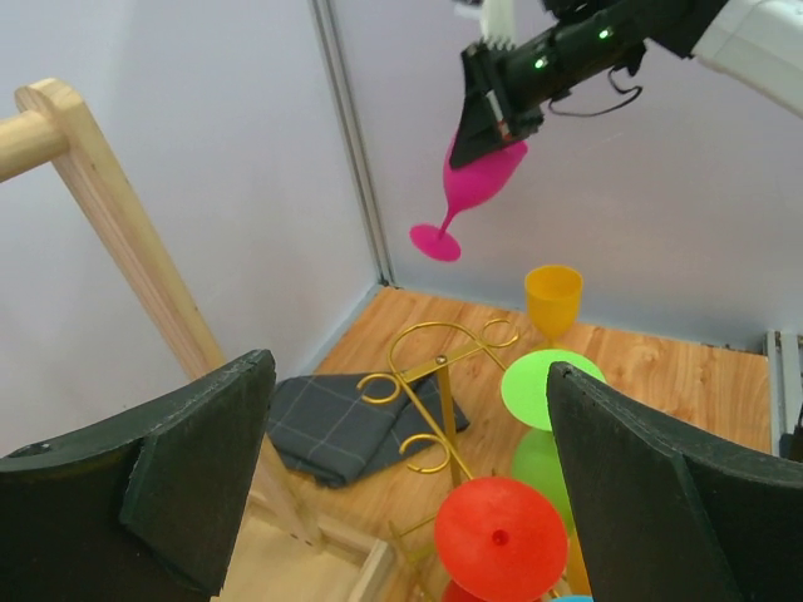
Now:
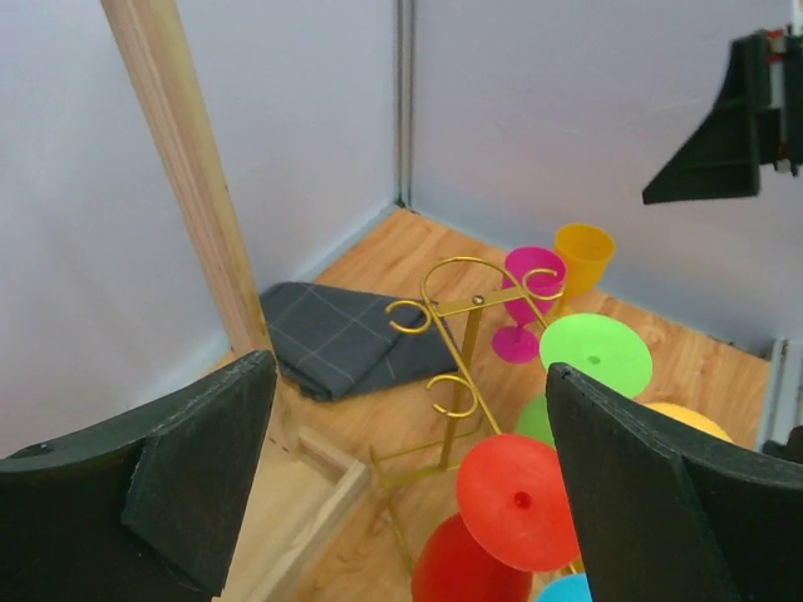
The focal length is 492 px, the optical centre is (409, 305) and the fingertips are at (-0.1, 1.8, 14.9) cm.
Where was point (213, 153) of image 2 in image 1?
[179, 283]
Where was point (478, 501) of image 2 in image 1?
[458, 548]
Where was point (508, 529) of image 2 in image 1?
[490, 569]
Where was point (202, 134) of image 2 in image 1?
[166, 270]
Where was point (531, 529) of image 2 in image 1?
[511, 564]
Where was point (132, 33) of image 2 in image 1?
[93, 203]
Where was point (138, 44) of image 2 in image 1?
[99, 210]
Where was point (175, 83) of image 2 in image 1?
[134, 234]
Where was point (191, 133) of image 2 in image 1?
[156, 271]
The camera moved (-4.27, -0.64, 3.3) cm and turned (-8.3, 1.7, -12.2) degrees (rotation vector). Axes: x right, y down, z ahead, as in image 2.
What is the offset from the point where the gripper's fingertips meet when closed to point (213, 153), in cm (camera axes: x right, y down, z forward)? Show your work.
Match in image 1: (179, 283)
Lens distortion: small
Corrected for the turn = (179, 283) rotated by (8.3, -1.7, 12.2) degrees = (173, 158)
Shift in x = 173 − 213 = -40 px
Pixels from centre = 173 − 409 = -236 px
Depth = (focal length × move right − pixels from centre × move ahead) ÷ shift = (492 × (-4.27) − (-236) × 3.3) ÷ (-40) = (-2100.84 − (-778.8)) ÷ (-40) = -1322.04 ÷ (-40) = 33.1 cm
Right of the camera = (x − centre x) × depth ÷ focal length = (213 − 409) × 33.1 ÷ 492 = -13.2 cm
Down from the camera = (y − centre y) × depth ÷ focal length = (153 − 305) × 33.1 ÷ 492 = -10.2 cm
From the fingertips = (right, down, depth) − fingertips = (-13.2, -10.2, 33.1) − (-0.1, 1.8, 14.9) = (-13.1, -12.0, 18.2) cm
Between the fingers? no
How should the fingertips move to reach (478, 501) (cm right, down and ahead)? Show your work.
Match in image 1: (458, 548)
Lens distortion: small
Corrected for the turn = (458, 548) rotated by (8.3, -1.7, 12.2) degrees = (399, 468)
Shift in x = 399 − 478 = -79 px
Pixels from centre = 399 − 409 = -10 px
Depth = (focal length × move right − pixels from centre × move ahead) ÷ shift = (492 × (-4.27) − (-10) × 3.3) ÷ (-79) = (-2100.84 − (-33)) ÷ (-79) = -2067.84 ÷ (-79) = 26.2 cm
Right of the camera = (x − centre x) × depth ÷ focal length = (478 − 409) × 26.2 ÷ 492 = 3.7 cm
Down from the camera = (y − centre y) × depth ÷ focal length = (501 − 305) × 26.2 ÷ 492 = 10.4 cm
From the fingertips = (right, down, depth) − fingertips = (3.7, 10.4, 26.2) − (-0.1, 1.8, 14.9) = (3.8, 8.6, 11.3) cm
Between the fingers? no
